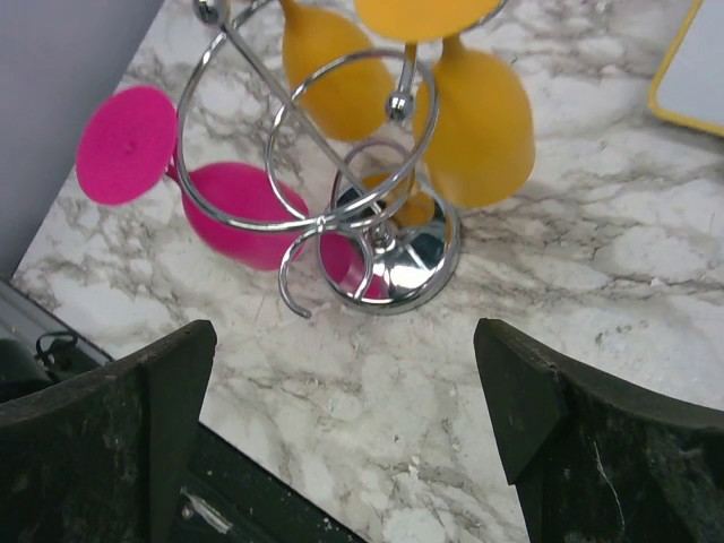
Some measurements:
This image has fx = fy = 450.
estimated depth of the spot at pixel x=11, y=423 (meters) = 0.07
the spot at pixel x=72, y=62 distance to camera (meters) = 0.62
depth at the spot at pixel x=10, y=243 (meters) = 0.64
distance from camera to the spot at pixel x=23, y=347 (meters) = 0.44
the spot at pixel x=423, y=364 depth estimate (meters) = 0.41
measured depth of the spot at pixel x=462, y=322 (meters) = 0.41
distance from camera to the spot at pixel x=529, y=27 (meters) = 0.46
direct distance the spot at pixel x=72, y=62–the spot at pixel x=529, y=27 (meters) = 0.61
